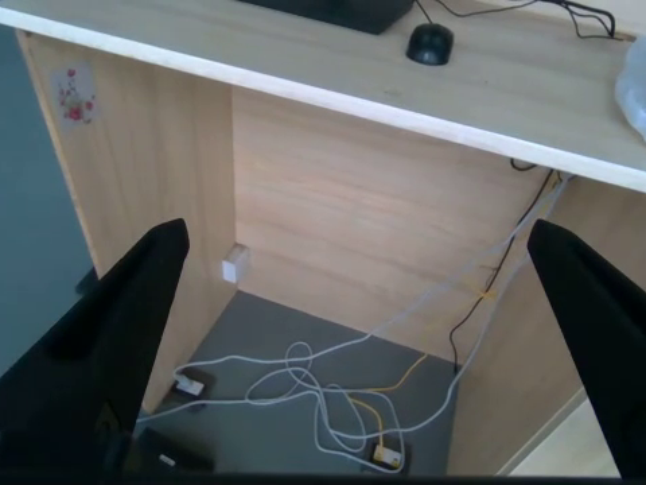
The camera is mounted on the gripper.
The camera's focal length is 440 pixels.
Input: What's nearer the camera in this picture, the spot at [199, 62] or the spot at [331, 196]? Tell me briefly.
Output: the spot at [199, 62]
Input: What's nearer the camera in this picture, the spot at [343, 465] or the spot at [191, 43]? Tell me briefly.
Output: the spot at [191, 43]
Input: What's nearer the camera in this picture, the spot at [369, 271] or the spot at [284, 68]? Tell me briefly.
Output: the spot at [284, 68]
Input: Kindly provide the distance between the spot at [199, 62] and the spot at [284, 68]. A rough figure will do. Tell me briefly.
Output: About 8 cm.
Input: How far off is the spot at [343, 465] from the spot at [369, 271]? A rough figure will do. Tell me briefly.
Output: About 48 cm.
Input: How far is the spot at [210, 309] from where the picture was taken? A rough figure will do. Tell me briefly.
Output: Its depth is about 124 cm.
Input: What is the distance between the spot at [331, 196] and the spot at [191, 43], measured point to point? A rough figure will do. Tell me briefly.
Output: Just about 62 cm.
